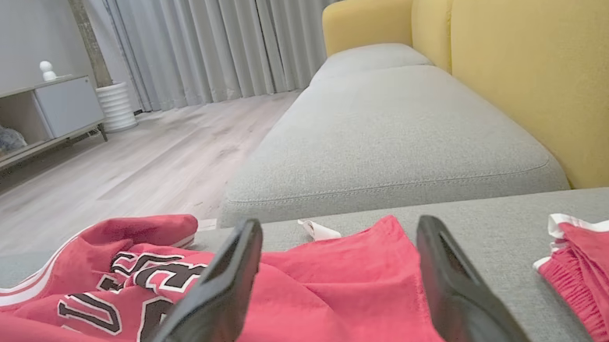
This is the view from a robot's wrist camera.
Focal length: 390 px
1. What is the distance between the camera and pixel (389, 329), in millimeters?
Estimated at 229 millimeters.
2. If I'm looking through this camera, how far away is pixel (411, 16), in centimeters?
Close to 245.7 centimeters.
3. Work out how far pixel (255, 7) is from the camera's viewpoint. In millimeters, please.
Roughly 3471 millimeters from the viewpoint.
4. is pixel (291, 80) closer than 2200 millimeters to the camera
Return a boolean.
False
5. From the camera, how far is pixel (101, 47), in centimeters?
I'd say 350.0 centimeters.
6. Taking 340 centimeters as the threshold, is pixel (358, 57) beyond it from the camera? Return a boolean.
False
